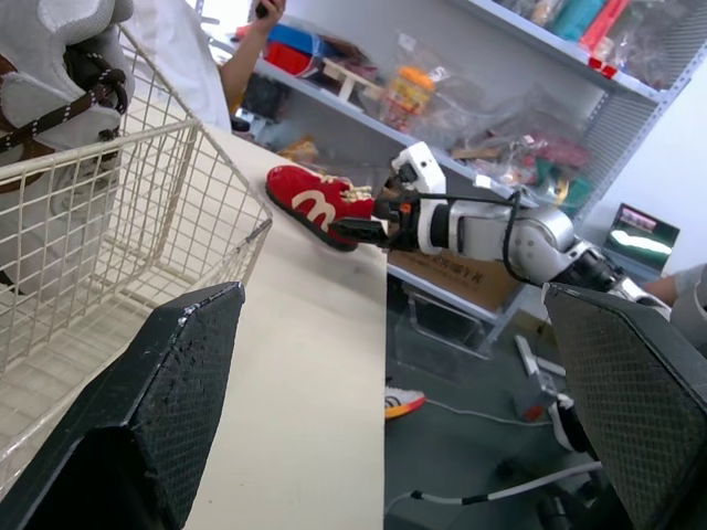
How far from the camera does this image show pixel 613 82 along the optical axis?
1.325m

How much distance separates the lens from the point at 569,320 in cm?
9.3

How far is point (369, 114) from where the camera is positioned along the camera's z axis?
149.6 cm

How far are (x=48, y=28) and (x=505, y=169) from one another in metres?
1.509

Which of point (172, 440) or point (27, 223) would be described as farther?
point (27, 223)

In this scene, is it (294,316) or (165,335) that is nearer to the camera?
(165,335)

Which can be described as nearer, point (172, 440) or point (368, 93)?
point (172, 440)

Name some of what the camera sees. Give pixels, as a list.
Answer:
- white wall (681, 166)

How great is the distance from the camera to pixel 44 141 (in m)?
0.177

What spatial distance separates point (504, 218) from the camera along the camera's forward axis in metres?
0.433

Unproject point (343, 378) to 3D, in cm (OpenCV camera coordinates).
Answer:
(-1.0, 9.3, 36.1)

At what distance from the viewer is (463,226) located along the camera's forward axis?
462 millimetres

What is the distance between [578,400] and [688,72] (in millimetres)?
1578

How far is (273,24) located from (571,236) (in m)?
0.970

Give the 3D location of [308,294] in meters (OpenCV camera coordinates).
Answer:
(-0.046, 0.029, 0.437)

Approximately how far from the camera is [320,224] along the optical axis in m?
0.538

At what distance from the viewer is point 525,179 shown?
150.9 centimetres
